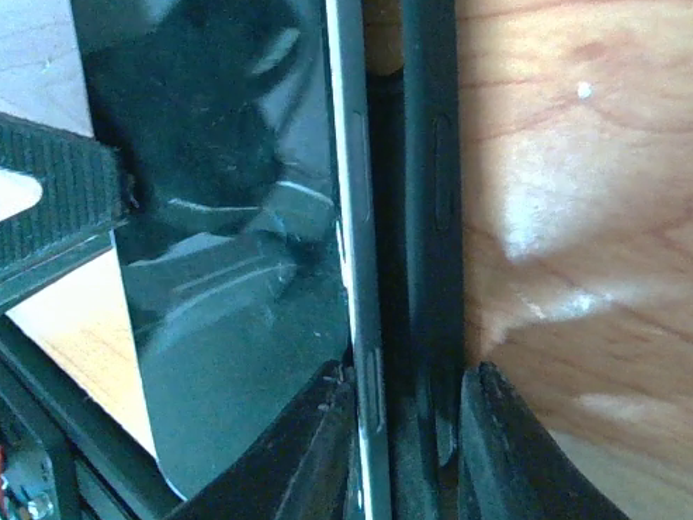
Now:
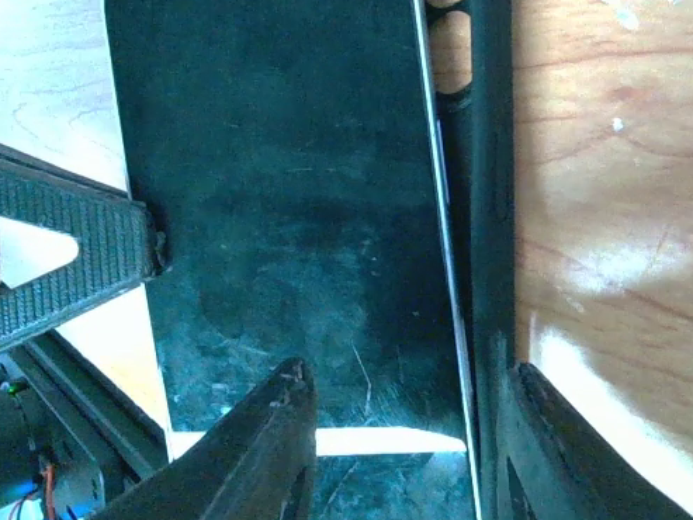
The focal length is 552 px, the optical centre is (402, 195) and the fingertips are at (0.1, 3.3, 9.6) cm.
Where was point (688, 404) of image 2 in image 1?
[659, 425]
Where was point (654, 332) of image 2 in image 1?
[623, 342]
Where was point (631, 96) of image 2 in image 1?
[602, 54]
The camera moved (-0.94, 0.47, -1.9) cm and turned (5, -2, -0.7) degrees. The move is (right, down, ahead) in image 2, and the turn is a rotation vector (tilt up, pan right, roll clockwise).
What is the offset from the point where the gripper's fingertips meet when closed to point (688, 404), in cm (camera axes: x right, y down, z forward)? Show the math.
In image 1: (659, 425)
Lens distortion: small
Corrected for the turn = (659, 425) rotated by (-5, 2, 0.7) degrees = (691, 492)
Parallax in y = 492 - 404 = 88 px
Pixels from centre = 492 - 195 = 297 px
Depth = (focal length * move down - pixels from centre * move ahead) / parallax = (552 * 0.47 - 297 * (-1.9)) / 88 = (259.44 - (-564.3)) / 88 = 823.74 / 88 = 9.4 cm
Right of the camera = (x - centre x) * depth / focal length = (688 - 402) * 9.4 / 552 = 4.9 cm
Down from the camera = (y - centre y) * depth / focal length = (404 - 195) * 9.4 / 552 = 3.6 cm
From the fingertips = (right, down, depth) - fingertips = (4.9, 3.6, 9.4) - (0.1, 3.3, 9.6) = (4.8, 0.3, -0.2) cm
Between the fingers? maybe
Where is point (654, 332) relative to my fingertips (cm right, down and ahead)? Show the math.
In image 1: (623, 342)
Lens distortion: small
Corrected for the turn = (623, 342) rotated by (-5, 2, 0.7) degrees = (650, 401)
Parallax in y = 401 - 332 = 69 px
Pixels from centre = 401 - 195 = 206 px
Depth = (focal length * move down - pixels from centre * move ahead) / parallax = (552 * 0.47 - 206 * (-1.9)) / 69 = (259.44 - (-391.4)) / 69 = 650.84 / 69 = 9.4 cm
Right of the camera = (x - centre x) * depth / focal length = (654 - 402) * 9.4 / 552 = 4.3 cm
Down from the camera = (y - centre y) * depth / focal length = (332 - 195) * 9.4 / 552 = 2.3 cm
From the fingertips = (right, down, depth) - fingertips = (4.3, 2.3, 9.4) - (0.1, 3.3, 9.6) = (4.2, -1.0, -0.2) cm
Between the fingers? maybe
